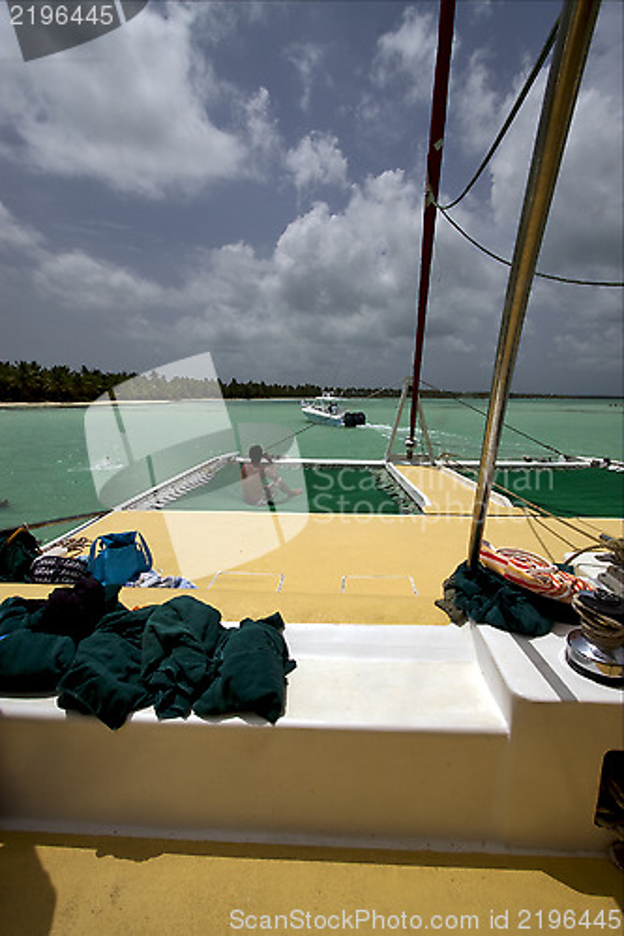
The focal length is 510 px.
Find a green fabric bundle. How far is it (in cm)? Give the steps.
Pixel: (250, 671)
Opposite edges: (222, 714), (280, 614)
Apparent size = sqrt((280 - 222)^2 + (714 - 614)^2) = 116 px
Real size ≈ 50.0 cm
Distance = focal length * real size / apparent size = 510 * 50.0 / 116 = 219.8 cm
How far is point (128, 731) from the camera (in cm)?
214.9
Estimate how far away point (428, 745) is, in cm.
212.3
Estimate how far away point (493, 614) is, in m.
2.560
